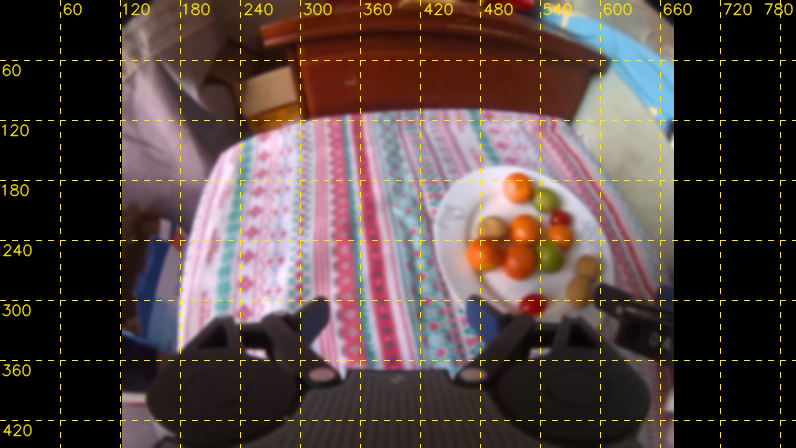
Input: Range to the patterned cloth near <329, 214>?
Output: 25.0 centimeters
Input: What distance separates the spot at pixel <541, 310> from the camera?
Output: 18.6 centimeters
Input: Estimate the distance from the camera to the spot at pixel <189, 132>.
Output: 29.6 centimeters
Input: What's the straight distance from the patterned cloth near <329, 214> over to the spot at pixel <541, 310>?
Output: 21.7 centimeters
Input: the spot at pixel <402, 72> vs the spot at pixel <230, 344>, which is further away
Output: the spot at pixel <402, 72>
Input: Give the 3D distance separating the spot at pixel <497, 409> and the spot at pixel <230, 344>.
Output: 8.1 centimeters
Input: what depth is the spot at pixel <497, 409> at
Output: 4.7 centimeters
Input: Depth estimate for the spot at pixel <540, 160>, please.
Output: 30.9 centimeters
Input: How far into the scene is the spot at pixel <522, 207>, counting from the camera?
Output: 25.5 centimeters
